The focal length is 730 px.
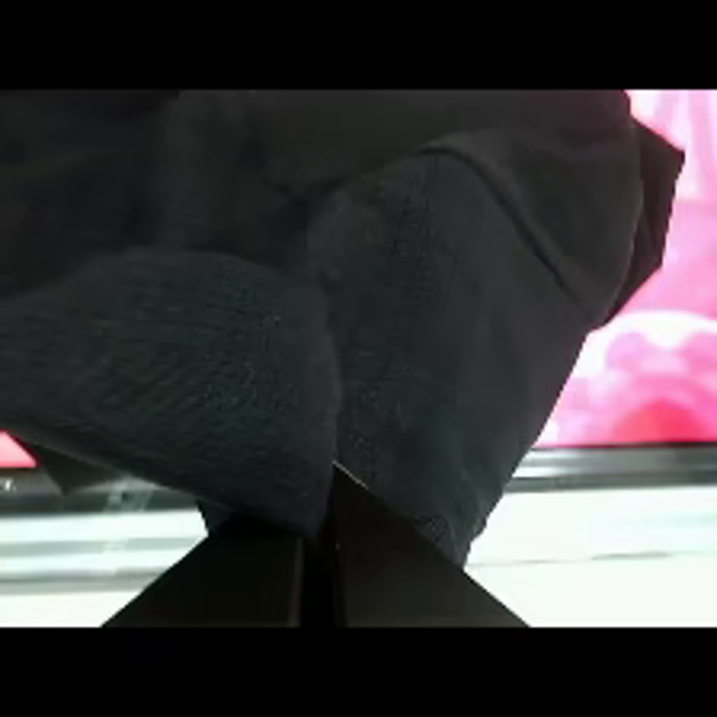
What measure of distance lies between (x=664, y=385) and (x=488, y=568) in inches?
5.48

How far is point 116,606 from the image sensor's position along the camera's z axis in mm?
429

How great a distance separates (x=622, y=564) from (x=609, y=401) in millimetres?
98

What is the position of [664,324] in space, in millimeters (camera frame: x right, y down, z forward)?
(186, -39, 387)

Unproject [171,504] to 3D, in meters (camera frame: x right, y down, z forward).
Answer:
(-0.079, 0.060, 0.414)

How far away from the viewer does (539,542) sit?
420mm

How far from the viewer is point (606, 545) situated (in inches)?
16.54

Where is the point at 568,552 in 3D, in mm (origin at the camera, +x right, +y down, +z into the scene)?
(147, 88, 421)

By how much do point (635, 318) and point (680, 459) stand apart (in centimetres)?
8.5

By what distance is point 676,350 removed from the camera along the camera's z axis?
0.391 meters

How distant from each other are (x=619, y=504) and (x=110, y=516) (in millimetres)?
289

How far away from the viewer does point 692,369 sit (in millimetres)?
394

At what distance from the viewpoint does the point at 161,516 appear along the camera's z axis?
0.417m

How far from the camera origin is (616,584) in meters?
0.424

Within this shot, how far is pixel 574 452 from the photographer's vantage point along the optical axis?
1.337 feet

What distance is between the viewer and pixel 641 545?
0.420 metres

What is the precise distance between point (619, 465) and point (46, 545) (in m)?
0.329
